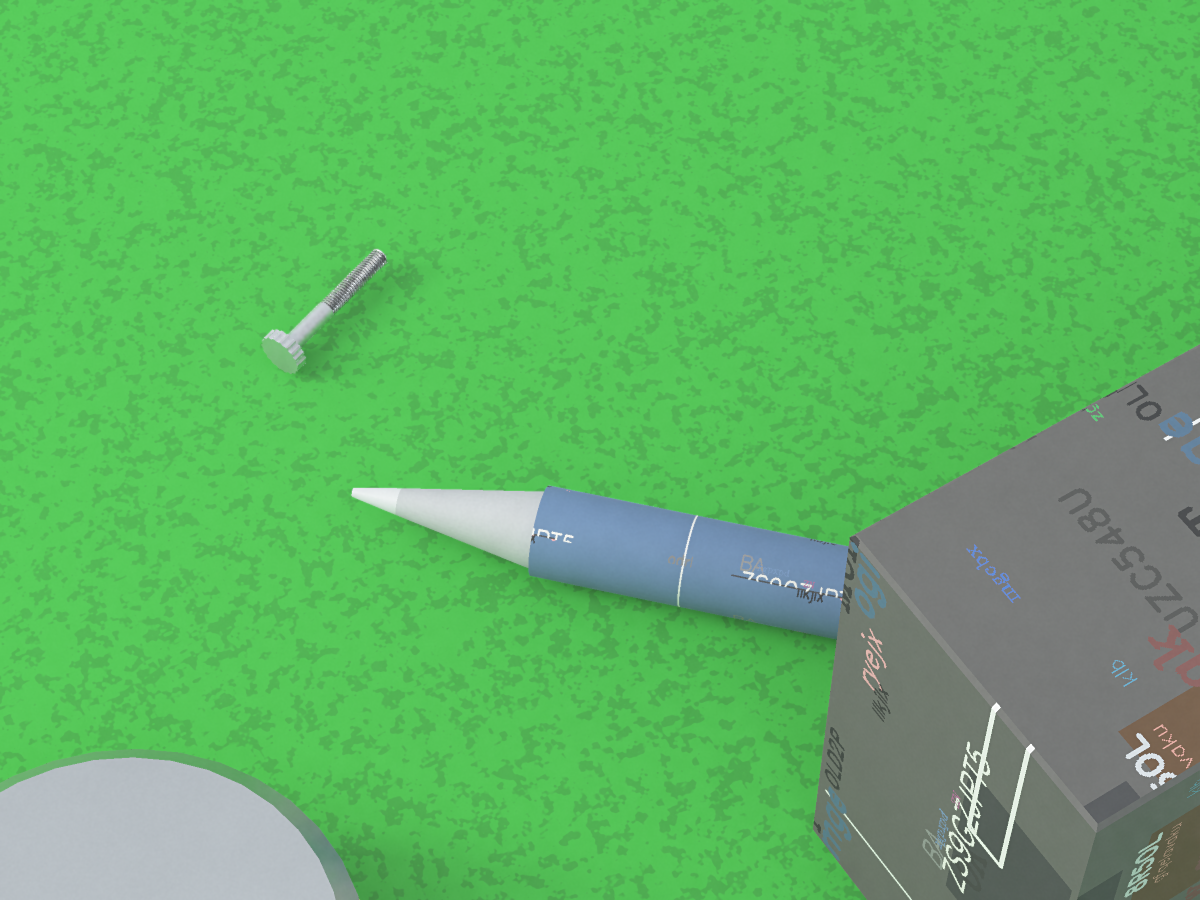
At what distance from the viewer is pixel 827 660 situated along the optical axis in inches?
22.45

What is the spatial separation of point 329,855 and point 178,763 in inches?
1.24

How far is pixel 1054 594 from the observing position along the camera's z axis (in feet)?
1.520

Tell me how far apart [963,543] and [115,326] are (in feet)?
0.718

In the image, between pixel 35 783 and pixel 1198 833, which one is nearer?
pixel 1198 833

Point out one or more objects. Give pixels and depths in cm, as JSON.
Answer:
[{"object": "marker", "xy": [640, 551], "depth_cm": 56.5}]

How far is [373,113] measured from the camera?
0.651 metres

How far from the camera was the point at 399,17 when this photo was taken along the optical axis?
2.189 feet

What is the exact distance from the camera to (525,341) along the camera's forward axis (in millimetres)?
615

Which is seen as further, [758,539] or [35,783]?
[758,539]

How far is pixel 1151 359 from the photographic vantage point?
61.2 centimetres

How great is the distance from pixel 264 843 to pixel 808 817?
0.104 meters

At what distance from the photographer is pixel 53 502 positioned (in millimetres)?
591

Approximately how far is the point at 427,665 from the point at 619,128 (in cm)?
14.1

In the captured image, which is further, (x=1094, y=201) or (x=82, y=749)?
(x=1094, y=201)

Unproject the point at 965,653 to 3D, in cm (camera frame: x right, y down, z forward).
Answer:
(5.6, 3.1, 45.7)

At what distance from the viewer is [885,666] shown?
48.2 cm

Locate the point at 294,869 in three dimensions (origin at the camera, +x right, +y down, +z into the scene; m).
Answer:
(-0.051, 0.071, 0.505)
